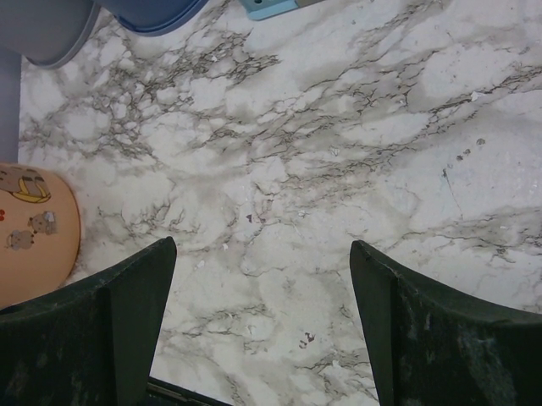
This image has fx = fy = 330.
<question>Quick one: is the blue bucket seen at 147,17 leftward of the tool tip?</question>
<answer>yes</answer>
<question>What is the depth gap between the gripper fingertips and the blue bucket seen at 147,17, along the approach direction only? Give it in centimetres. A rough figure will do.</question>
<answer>37 centimetres</answer>
